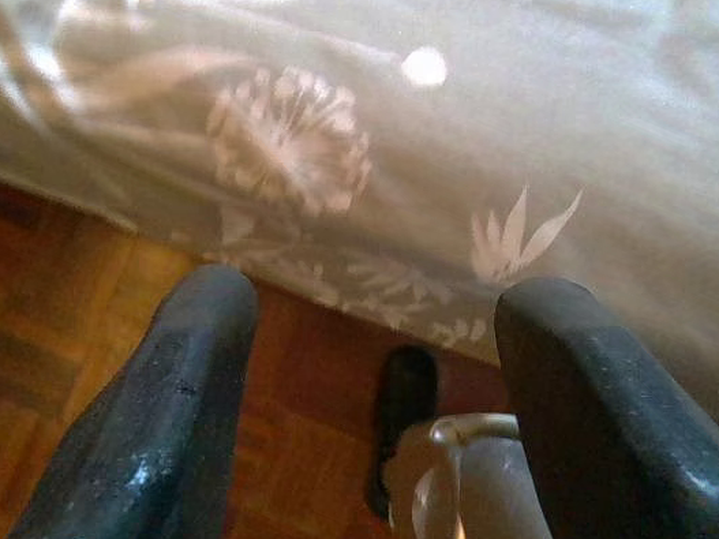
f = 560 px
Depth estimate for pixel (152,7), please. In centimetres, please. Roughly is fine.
Around 26 centimetres.

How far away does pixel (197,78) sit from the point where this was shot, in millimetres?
Around 261 millimetres.

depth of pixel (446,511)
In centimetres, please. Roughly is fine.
Around 32 centimetres.

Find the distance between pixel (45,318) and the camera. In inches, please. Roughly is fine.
Around 27 inches.

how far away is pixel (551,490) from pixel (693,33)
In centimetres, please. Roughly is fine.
Around 26 centimetres.

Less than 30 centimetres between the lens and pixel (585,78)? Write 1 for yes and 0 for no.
1

